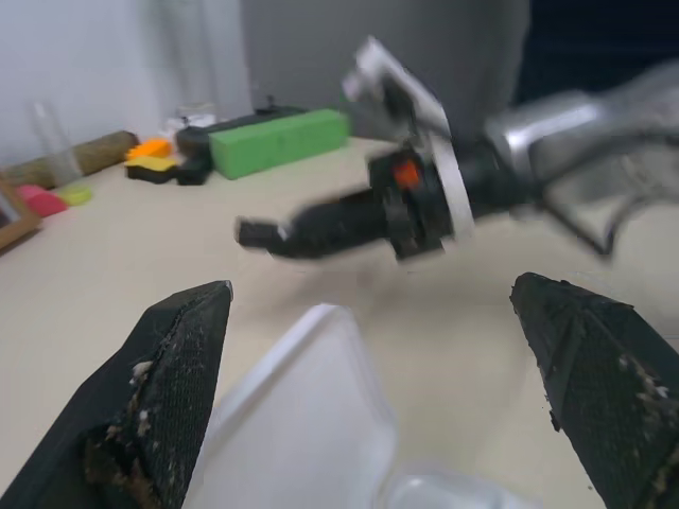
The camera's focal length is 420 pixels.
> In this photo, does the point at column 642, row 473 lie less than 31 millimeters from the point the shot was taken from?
no
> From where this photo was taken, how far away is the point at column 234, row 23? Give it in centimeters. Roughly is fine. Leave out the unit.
83
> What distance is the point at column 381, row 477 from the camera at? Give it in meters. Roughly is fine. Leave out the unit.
0.20
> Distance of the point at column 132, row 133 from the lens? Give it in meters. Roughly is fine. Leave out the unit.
0.67
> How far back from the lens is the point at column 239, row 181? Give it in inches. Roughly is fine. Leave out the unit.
22
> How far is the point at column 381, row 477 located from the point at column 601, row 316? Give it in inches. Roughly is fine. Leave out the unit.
6
